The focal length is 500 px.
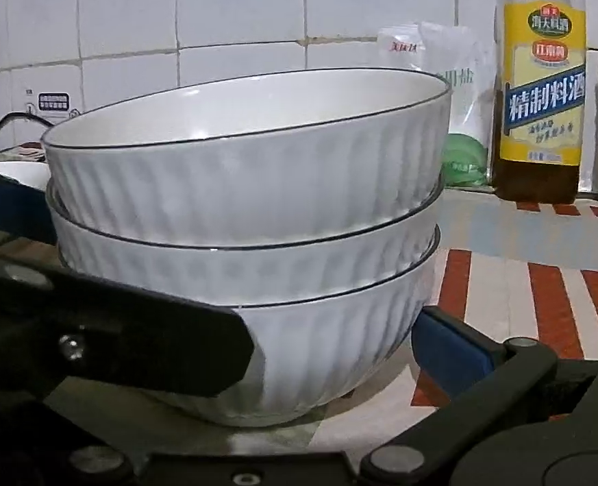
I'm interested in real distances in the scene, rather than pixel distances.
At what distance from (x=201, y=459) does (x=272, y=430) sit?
0.316ft

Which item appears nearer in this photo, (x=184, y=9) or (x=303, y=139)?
(x=303, y=139)

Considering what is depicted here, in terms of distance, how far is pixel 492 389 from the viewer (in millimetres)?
80

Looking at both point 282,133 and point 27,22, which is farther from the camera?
point 27,22

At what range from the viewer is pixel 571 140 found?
1.213ft

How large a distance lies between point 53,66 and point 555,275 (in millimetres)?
635

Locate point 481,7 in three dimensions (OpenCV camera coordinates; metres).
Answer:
(0.173, -0.211, 0.413)

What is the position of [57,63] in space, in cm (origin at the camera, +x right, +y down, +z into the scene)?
(-32.1, -23.7, 59.7)

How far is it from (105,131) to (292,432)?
0.379 feet

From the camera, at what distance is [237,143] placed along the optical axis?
0.290ft

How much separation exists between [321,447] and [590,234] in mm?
270

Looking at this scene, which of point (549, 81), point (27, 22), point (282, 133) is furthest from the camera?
point (27, 22)

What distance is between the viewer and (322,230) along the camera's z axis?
0.099 m

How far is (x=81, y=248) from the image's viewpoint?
108 millimetres

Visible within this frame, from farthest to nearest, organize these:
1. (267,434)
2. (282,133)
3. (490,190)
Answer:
(490,190)
(267,434)
(282,133)

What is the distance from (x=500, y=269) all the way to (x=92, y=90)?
1.759 ft

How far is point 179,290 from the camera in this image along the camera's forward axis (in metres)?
0.101

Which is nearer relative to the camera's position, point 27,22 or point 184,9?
point 184,9

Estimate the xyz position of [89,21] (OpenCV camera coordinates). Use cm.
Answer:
(-26.1, -27.7, 56.0)

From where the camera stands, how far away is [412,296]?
4.83 inches

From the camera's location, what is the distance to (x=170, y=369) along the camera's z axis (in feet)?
0.296

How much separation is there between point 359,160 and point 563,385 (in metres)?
0.060

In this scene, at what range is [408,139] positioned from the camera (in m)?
0.100
